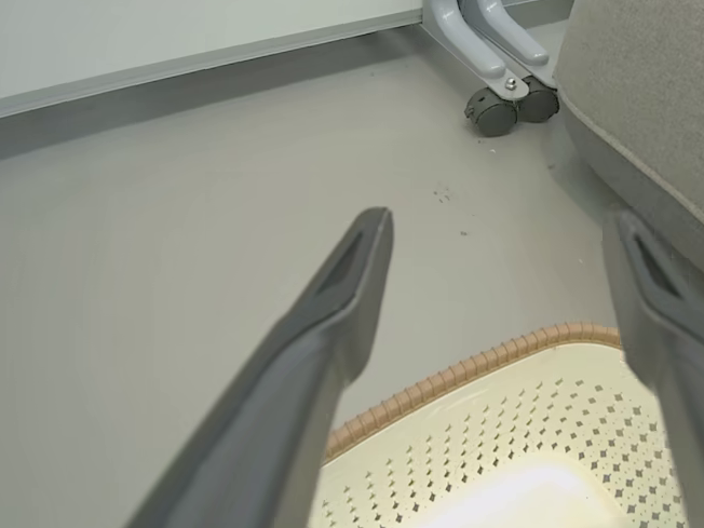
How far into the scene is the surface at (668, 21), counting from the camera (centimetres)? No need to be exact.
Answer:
34
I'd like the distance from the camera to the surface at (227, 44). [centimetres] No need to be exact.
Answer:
60
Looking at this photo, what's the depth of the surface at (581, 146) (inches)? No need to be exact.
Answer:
19
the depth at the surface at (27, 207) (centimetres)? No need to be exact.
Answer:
58
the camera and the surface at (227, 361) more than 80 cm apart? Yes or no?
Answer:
No
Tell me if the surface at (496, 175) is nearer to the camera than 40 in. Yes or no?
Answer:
Yes
